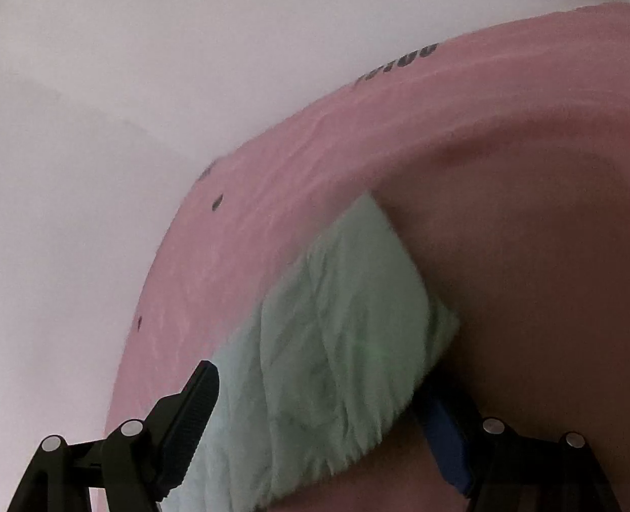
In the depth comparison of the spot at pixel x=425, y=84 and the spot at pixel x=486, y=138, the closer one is the spot at pixel x=486, y=138.
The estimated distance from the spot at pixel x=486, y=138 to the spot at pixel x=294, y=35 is twelve inches.
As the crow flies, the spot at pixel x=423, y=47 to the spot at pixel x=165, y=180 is twenty-seven inches.
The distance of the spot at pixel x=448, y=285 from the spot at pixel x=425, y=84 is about seven inches.
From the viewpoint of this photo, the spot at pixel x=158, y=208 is twenty-nine inches away.
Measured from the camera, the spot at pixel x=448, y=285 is five inches away.
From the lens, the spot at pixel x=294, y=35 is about twelve inches away.
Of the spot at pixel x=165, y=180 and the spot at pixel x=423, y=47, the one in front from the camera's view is the spot at pixel x=423, y=47.
